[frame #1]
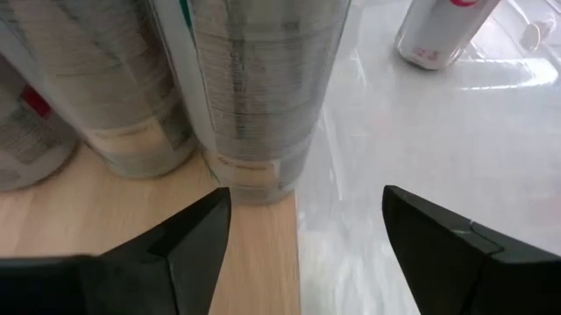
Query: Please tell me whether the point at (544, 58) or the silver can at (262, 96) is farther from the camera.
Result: The point at (544, 58)
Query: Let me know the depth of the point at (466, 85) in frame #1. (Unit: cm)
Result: 28.4 centimetres
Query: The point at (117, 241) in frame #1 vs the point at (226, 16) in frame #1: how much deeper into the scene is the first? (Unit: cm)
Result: 7.7 centimetres
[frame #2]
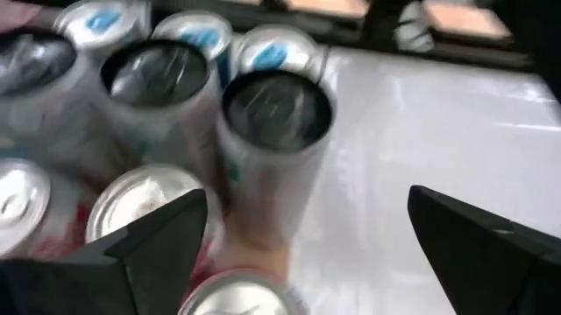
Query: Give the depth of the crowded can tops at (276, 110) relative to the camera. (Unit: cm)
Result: 13.4 centimetres
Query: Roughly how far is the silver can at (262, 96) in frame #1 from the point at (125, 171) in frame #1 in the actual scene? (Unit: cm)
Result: 9.8 centimetres
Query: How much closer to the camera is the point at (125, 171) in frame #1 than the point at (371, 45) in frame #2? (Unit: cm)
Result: 32.9 centimetres
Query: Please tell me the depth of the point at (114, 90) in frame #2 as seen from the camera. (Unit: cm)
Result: 13.7 centimetres
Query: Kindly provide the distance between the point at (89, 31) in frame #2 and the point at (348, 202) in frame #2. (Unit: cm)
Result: 28.4 centimetres
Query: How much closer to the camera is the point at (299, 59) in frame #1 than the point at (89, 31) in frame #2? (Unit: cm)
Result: 11.2 centimetres
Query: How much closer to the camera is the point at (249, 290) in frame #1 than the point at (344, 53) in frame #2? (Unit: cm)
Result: 33.9 centimetres
